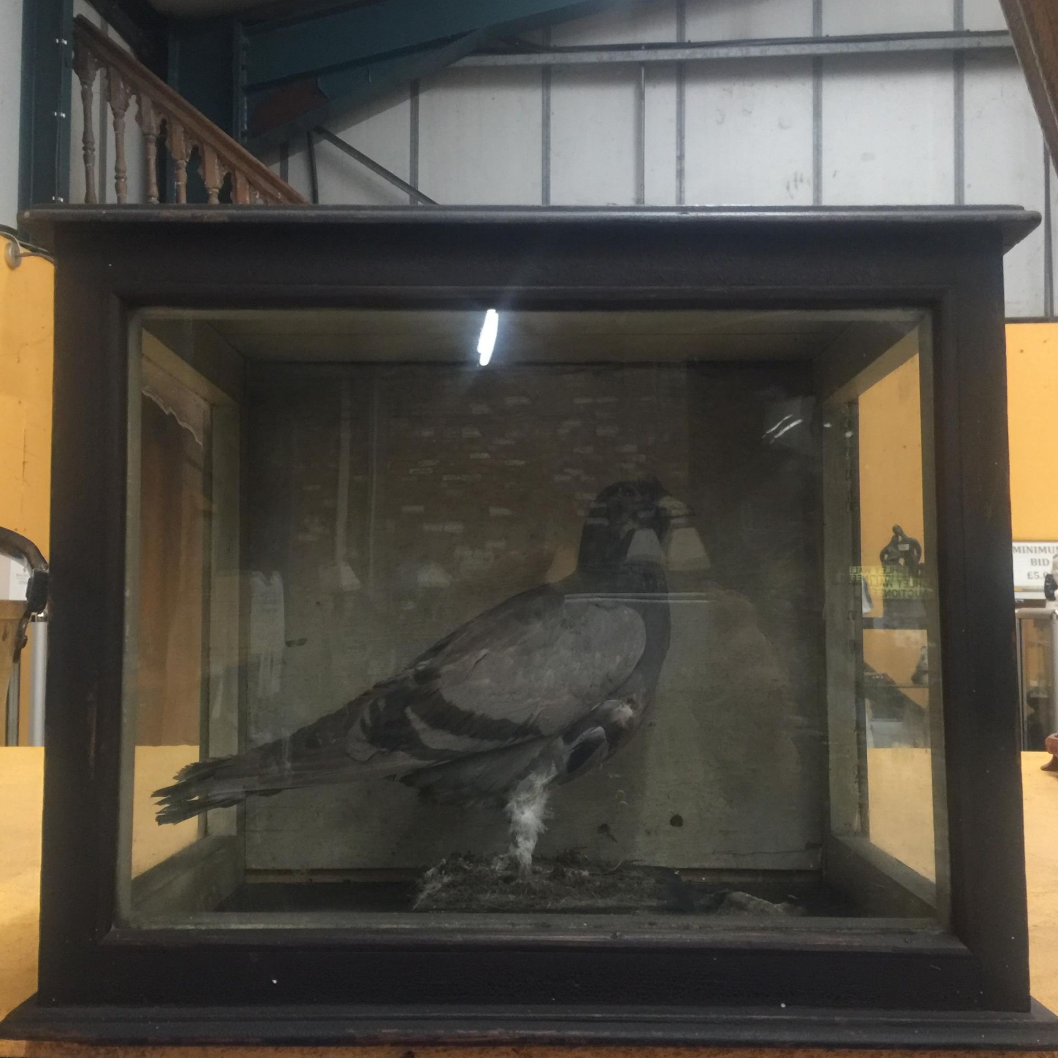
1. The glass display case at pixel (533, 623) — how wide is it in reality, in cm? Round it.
around 49cm
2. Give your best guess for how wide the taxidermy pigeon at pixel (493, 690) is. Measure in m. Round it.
around 0.11m
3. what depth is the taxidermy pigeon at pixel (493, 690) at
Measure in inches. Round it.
around 30in
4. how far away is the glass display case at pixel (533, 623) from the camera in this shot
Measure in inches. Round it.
around 31in
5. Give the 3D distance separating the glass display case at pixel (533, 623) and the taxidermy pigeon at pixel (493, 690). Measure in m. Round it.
around 0.04m
